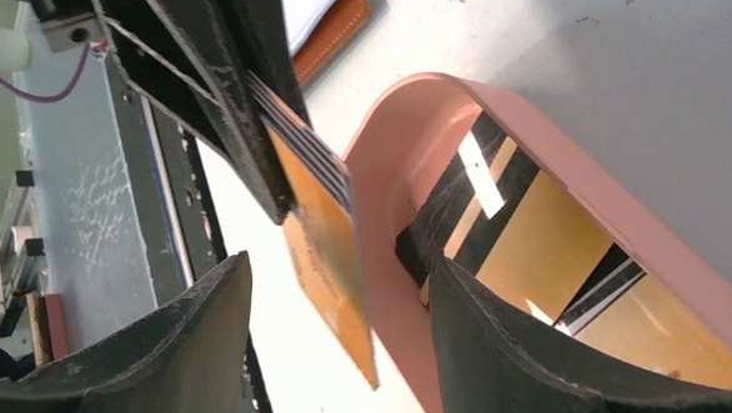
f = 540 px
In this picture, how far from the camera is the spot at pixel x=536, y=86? Depth: 21.0cm.
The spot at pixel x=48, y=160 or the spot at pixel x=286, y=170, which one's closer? The spot at pixel x=286, y=170 is the nearer one.
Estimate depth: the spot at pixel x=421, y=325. Approximately 23.2cm.
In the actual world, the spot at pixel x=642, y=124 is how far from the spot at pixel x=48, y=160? Around 81.5cm, point to point.
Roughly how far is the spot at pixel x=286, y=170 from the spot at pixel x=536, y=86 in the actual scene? approx 11.5cm
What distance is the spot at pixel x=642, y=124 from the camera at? Maybe 18.3cm.
